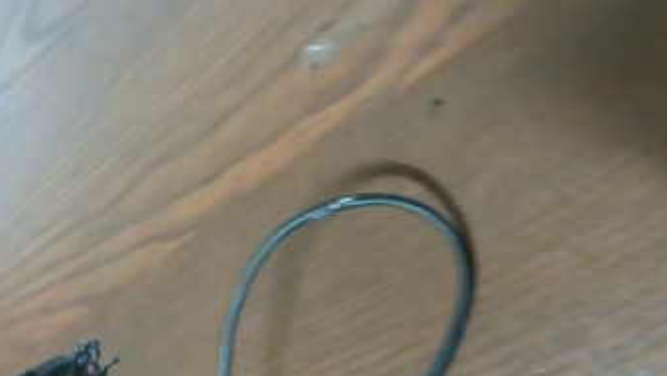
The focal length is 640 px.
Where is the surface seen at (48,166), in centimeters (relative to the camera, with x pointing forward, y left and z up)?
(46.4, 19.6, 1.5)

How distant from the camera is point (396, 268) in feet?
0.82

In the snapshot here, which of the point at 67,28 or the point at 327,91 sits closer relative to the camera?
the point at 327,91

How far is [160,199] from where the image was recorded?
14.41 inches

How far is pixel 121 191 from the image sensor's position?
1.299 ft

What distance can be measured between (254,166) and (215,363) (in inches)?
3.80

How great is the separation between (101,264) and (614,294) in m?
0.31

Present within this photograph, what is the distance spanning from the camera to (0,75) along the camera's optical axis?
0.54m

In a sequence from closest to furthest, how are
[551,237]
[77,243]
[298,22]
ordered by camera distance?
1. [551,237]
2. [298,22]
3. [77,243]

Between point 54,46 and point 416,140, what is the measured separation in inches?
13.60

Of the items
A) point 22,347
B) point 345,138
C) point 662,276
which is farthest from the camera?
point 22,347

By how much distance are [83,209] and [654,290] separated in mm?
348

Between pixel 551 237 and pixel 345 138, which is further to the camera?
pixel 345 138

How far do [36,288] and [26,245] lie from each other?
0.04 metres

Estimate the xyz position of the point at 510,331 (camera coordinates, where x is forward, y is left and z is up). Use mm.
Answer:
(214, -61, -49)

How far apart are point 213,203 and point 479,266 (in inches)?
6.21

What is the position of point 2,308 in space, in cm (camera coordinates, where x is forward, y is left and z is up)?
(48.0, 23.3, -8.5)

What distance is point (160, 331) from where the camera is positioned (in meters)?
0.35

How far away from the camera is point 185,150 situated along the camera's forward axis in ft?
1.17

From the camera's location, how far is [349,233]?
0.27m

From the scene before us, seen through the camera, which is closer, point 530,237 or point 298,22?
point 530,237

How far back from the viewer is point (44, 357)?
428 millimetres

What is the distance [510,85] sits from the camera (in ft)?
0.74
